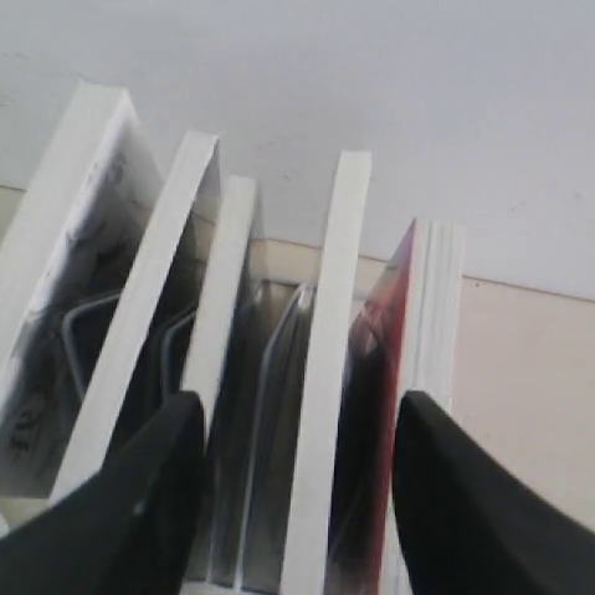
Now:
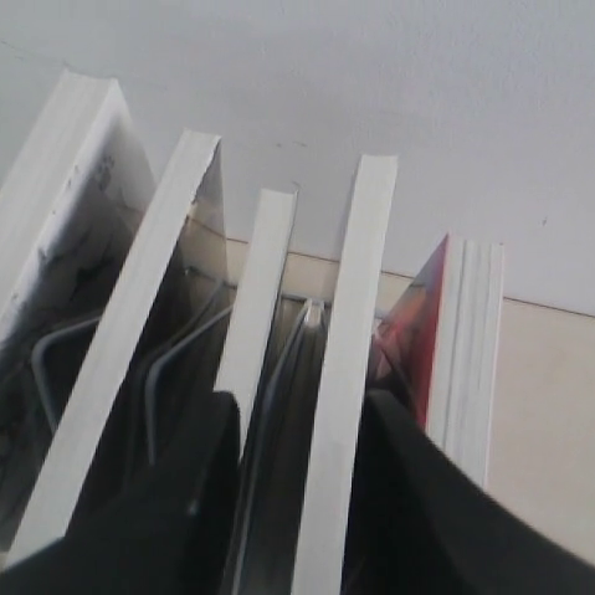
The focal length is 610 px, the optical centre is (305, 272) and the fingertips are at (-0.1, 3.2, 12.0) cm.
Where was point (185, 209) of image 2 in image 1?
[189, 204]
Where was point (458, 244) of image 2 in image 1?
[424, 228]
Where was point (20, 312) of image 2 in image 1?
[52, 286]
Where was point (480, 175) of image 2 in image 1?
[449, 166]
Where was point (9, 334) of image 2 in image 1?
[44, 305]
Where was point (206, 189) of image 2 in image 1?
[207, 186]
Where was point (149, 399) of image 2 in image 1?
[164, 359]
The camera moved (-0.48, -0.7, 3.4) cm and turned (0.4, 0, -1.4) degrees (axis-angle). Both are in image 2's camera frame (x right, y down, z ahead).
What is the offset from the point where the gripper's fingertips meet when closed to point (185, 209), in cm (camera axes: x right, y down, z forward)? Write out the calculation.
Same point in image 1: (189, 204)
Lens distortion: small
Corrected for the turn = (189, 204) rotated by (-0.4, 0, 1.4) degrees = (191, 205)
Parallax in x = 191 - 185 = 6 px, too small to triangulate
Depth: about 18.1 cm
Right of the camera = (x - centre x) * depth / focal length = (185 - 305) * 18.1 / 610 = -3.6 cm
Down from the camera = (y - centre y) * depth / focal length = (209 - 272) * 18.1 / 610 = -1.9 cm
Offset = (right, down, depth) - fingertips = (-3.6, -1.9, 18.1) - (-0.1, 3.2, 12.0) = (-3.5, -5.1, 6.1) cm
Would closing now pinch that exact spot? no
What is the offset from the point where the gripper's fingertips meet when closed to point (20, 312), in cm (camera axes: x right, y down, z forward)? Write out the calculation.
Same point in image 1: (52, 286)
Lens distortion: small
Corrected for the turn = (52, 286) rotated by (-0.4, 0, 1.4) degrees = (52, 284)
Parallax in x = 52 - 20 = 32 px
Pixels from centre = 52 - 305 = -253 px
Depth = (focal length * move right - pixels from centre * move ahead) / parallax = (610 * (-0.48) - (-253) * 3.4) / 32 = (-292.8 - (-860.2)) / 32 = 567.4 / 32 = 17.7 cm
Right of the camera = (x - centre x) * depth / focal length = (20 - 305) * 17.7 / 610 = -8.3 cm
Down from the camera = (y - centre y) * depth / focal length = (312 - 272) * 17.7 / 610 = 1.2 cm
Offset = (right, down, depth) - fingertips = (-8.3, 1.2, 17.7) - (-0.1, 3.2, 12.0) = (-8.2, -2.0, 5.7) cm
Would closing now pinch that exact spot? no
